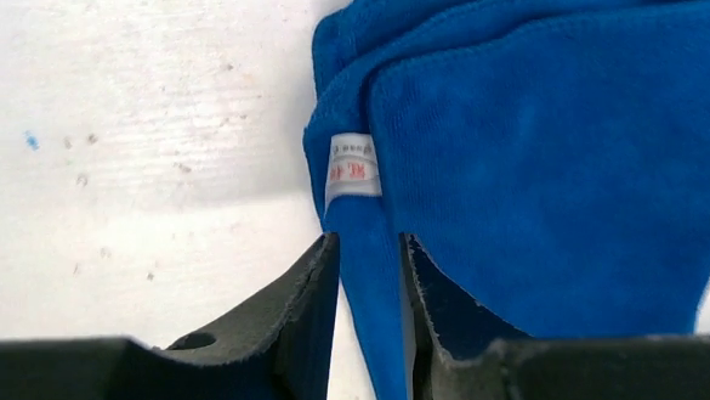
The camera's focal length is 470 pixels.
Ignoring left-right and up-down, how far ahead of the fingers along the approach axis is the blue cloth near <546, 91>?
A. 2.6 centimeters B. 5.4 centimeters C. 3.8 centimeters
C. 3.8 centimeters
Sideways adjustment for the blue cloth near <546, 91>?
A. left: 5.7 centimeters B. right: 5.7 centimeters
B. right: 5.7 centimeters
